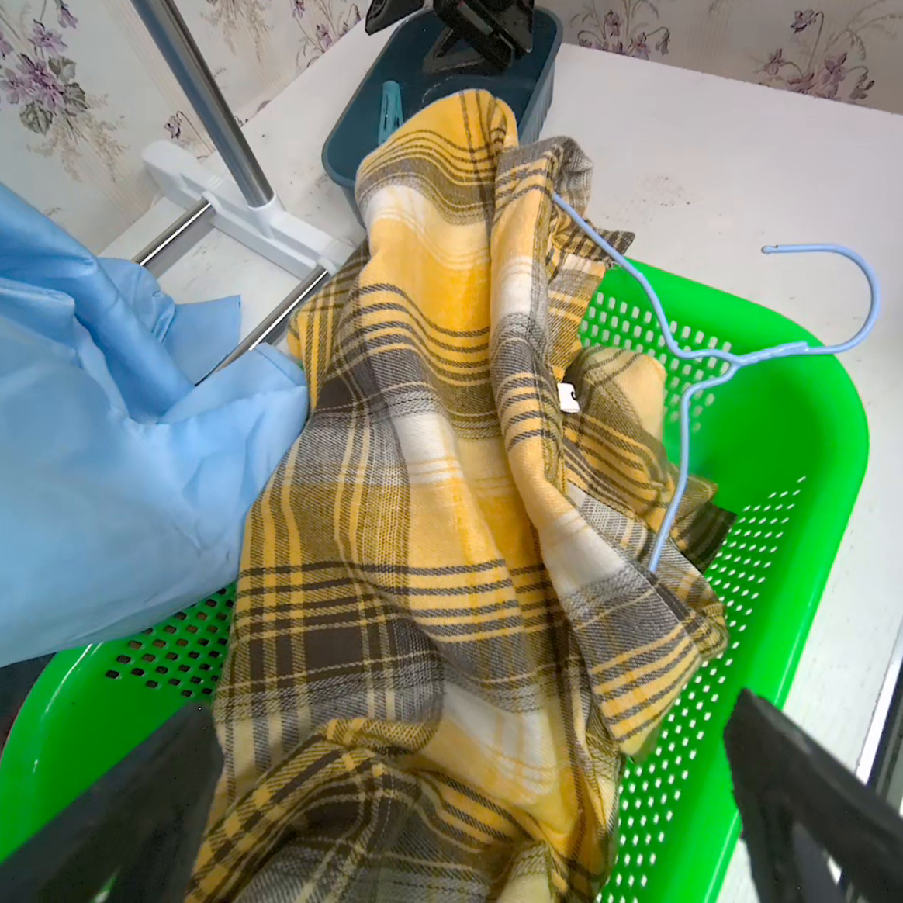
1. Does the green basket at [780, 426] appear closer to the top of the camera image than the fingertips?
Yes.
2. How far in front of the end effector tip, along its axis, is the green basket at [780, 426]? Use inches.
Along where the gripper points, the separation between its tips and the green basket at [780, 426] is 6.8 inches.
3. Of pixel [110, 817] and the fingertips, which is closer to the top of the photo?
The fingertips are nearer the top of the photo than pixel [110, 817].
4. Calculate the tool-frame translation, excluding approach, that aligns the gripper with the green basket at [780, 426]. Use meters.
In the end effector's frame, pointing the fingers straight at the green basket at [780, 426] calls for a shift of 0.153 meters right and 0.028 meters down.
